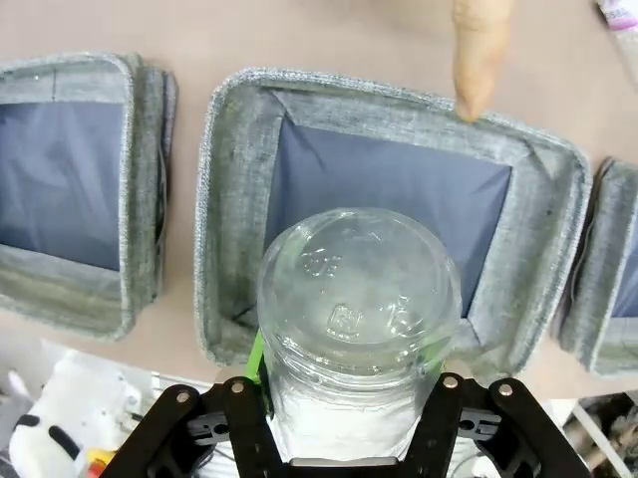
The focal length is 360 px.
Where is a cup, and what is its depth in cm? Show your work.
Position in the image: (358, 299)
Opposite edges: (262, 335), (456, 332)
Size in the image = √((456 − 262)² + (335 − 332)²) = 194 px
True size ≈ 5.9 cm
Depth = focal length × true size / size in the image = 360 × 5.9 / 194 = 10.9 cm
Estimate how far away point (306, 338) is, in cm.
10.0
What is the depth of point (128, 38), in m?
0.25
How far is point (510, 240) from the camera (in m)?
0.31
